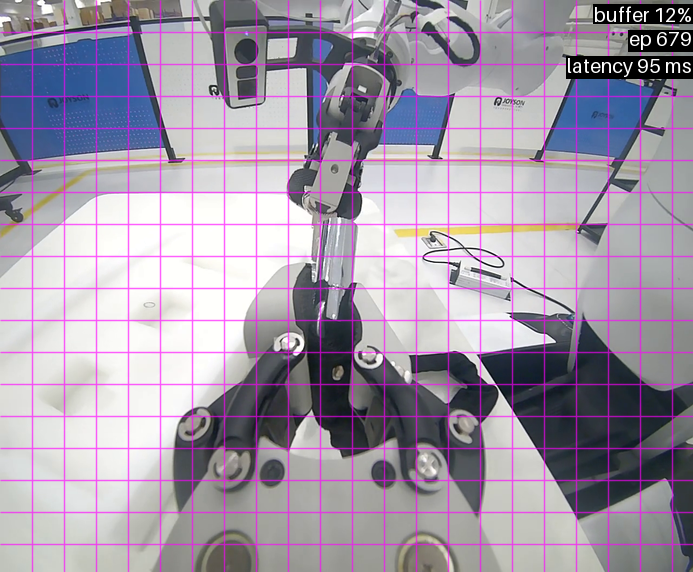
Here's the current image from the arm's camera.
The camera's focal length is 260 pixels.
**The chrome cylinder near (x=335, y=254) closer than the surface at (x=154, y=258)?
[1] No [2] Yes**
[2]

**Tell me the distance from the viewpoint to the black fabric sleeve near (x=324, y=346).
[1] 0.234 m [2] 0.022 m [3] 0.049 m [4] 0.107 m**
[4]

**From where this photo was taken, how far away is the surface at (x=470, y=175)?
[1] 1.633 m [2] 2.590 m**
[2]

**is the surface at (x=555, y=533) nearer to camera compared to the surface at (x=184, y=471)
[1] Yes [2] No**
[2]

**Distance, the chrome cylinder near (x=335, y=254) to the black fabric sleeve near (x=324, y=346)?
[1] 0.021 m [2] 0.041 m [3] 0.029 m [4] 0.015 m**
[2]

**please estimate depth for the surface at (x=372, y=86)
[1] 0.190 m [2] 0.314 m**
[1]

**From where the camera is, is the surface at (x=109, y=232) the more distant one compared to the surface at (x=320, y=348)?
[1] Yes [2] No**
[1]

